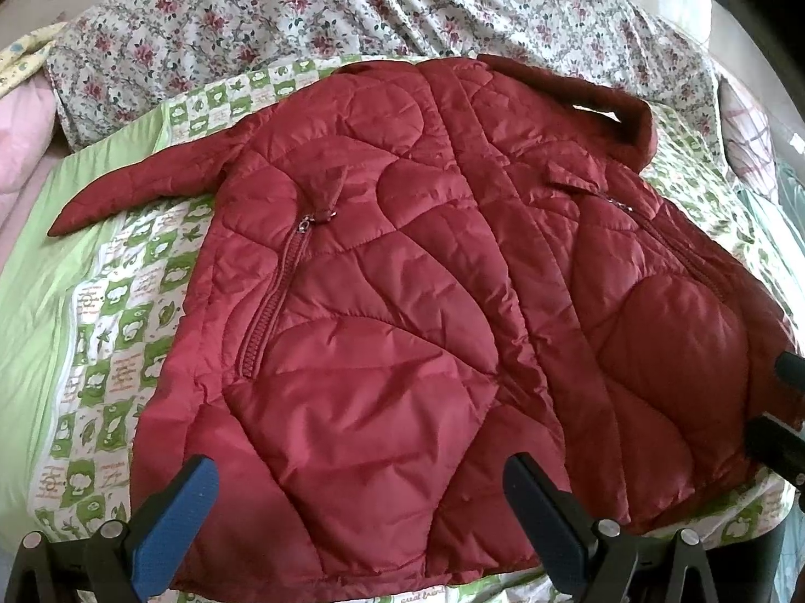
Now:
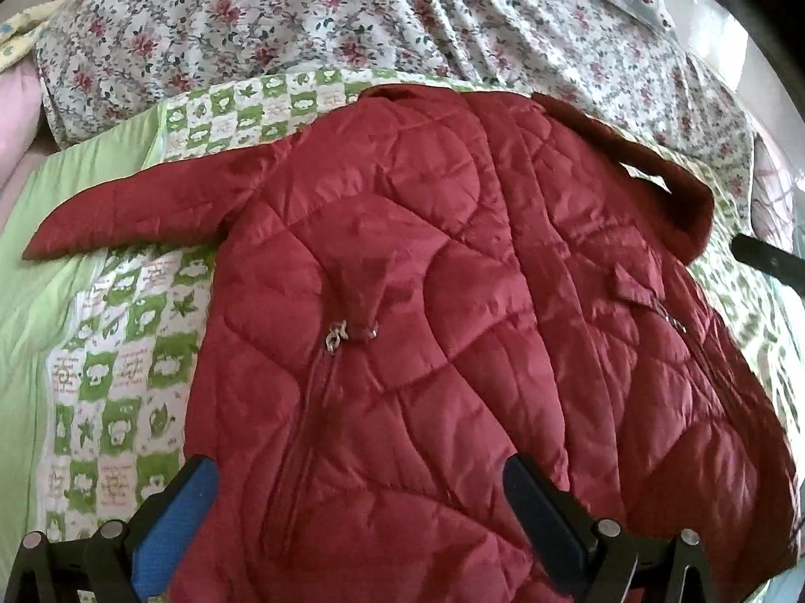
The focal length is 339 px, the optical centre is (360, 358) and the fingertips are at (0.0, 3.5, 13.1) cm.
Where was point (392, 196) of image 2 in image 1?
[350, 134]
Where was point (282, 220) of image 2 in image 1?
[266, 160]
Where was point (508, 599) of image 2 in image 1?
[478, 421]
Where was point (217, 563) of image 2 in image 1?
[195, 375]
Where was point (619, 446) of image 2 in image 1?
[570, 289]
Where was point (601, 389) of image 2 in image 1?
[542, 244]
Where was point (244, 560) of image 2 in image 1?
[221, 378]
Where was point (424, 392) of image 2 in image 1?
[375, 247]
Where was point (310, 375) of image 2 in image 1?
[285, 247]
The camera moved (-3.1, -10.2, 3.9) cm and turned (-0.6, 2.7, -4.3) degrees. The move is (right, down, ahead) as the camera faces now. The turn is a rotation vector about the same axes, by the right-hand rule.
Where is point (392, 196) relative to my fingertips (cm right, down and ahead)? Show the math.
In image 1: (350, 134)
Lens distortion: too large to triangulate
Estimated depth ≈ 24.7 cm
Right of the camera ≈ 2.5 cm
Down from the camera ≈ -12.9 cm
From the fingertips = (right, down, depth) - fingertips = (2.5, -12.9, 24.7) - (0.0, 3.5, 13.1) = (2.5, -16.4, 11.6) cm
Is that point where the fingertips would close? no
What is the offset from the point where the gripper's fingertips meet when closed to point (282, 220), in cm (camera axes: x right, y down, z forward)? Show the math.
In image 1: (266, 160)
Lens distortion: too large to triangulate
Estimated depth ≈ 23.8 cm
Right of the camera ≈ -6.0 cm
Down from the camera ≈ -10.4 cm
From the fingertips = (right, down, depth) - fingertips = (-6.0, -10.4, 23.8) - (0.0, 3.5, 13.1) = (-6.0, -13.9, 10.7) cm
Is that point where the fingertips would close? no
